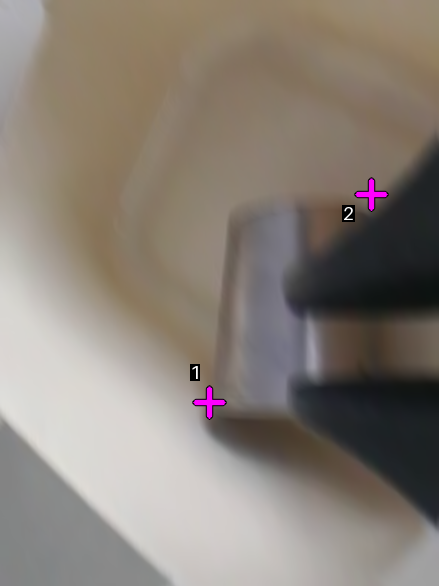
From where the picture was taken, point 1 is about 0.317 m away.
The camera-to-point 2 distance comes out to 0.332 m.
